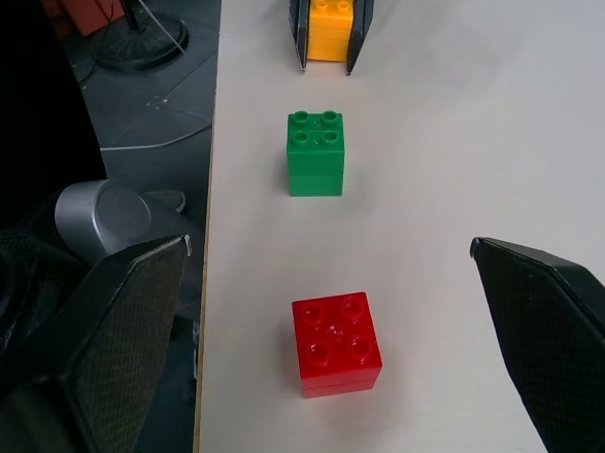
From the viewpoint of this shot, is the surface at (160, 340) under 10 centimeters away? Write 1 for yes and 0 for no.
1
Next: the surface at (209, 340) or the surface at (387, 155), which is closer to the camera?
It looks like the surface at (209, 340) is nearer.
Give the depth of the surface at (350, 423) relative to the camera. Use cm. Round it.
Close to 17 centimeters.
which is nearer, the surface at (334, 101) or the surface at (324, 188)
The surface at (324, 188) is closest.
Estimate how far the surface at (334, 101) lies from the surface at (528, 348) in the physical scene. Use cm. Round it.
Looks like 25 centimeters.
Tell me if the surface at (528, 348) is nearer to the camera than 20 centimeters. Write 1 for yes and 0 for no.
1
